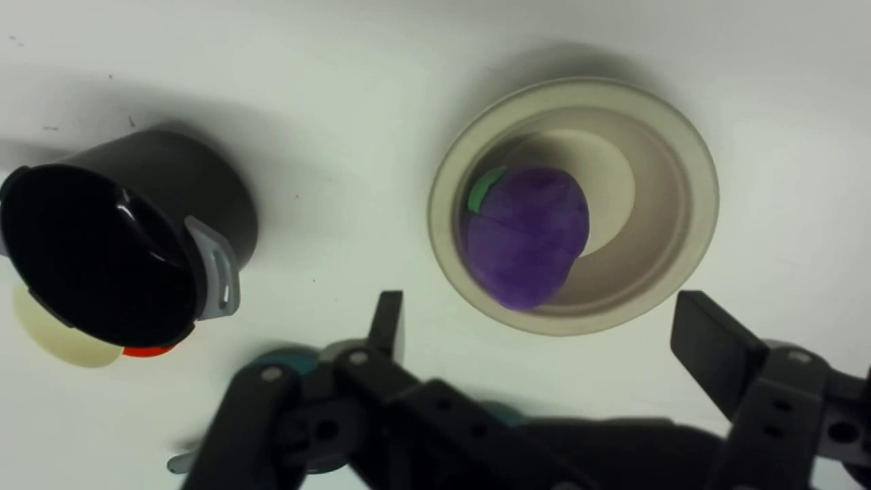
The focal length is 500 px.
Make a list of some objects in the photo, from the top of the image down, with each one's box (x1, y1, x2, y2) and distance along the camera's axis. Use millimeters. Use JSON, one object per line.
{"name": "beige bowl", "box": [428, 78, 719, 336], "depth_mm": 290}
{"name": "black pot", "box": [0, 130, 258, 348], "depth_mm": 348}
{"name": "purple toy eggplant", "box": [465, 167, 589, 310], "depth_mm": 255}
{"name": "pale yellow object", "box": [12, 284, 123, 368], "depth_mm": 375}

